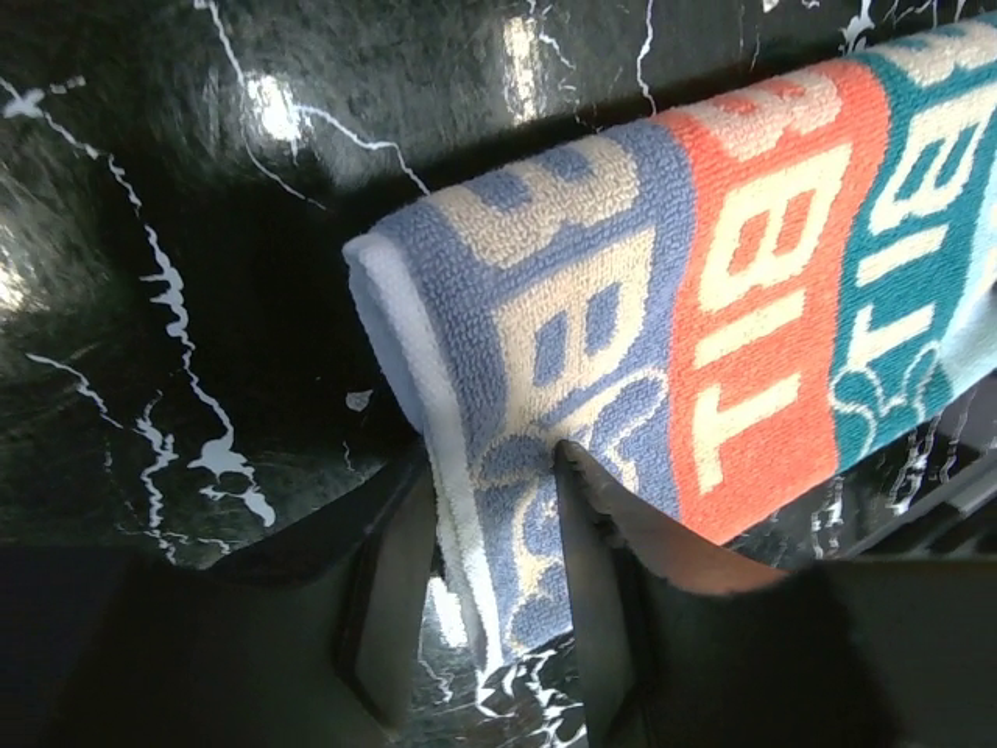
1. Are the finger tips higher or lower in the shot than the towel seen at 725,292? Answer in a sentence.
The finger tips are lower in the shot.
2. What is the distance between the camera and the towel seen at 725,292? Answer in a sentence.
Relative to the camera, the towel seen at 725,292 sits at a depth of 14.9 cm.
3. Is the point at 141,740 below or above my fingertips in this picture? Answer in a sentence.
The point at 141,740 appears below the fingertips in the picture.
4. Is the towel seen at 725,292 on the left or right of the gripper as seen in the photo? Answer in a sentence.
To reach the towel seen at 725,292, the hand has to go right.
